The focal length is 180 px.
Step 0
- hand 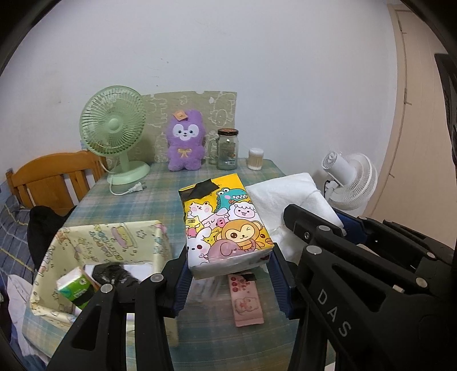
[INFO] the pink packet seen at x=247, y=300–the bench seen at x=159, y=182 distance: 43.8 centimeters
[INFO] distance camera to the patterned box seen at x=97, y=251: 22.0 centimeters
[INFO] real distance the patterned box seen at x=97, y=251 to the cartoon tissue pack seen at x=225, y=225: 25.5 centimeters
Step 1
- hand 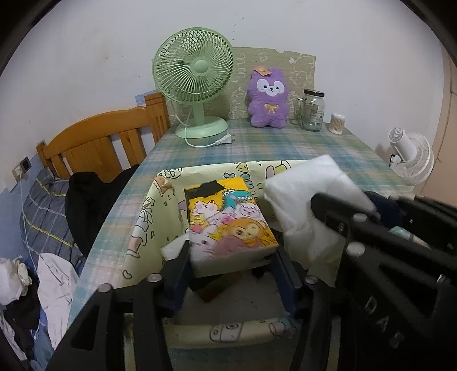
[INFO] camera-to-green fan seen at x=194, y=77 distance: 33.6 centimeters
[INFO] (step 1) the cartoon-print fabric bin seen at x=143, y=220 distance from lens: 12.6 centimeters
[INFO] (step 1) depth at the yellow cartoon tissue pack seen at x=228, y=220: 11.0 centimeters
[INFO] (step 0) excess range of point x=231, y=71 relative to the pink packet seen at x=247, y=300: 30.6 centimeters
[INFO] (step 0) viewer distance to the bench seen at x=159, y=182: 52.8 centimeters
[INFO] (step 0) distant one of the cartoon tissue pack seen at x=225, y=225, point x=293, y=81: point x=293, y=81
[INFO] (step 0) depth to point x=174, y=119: 56.4 centimeters
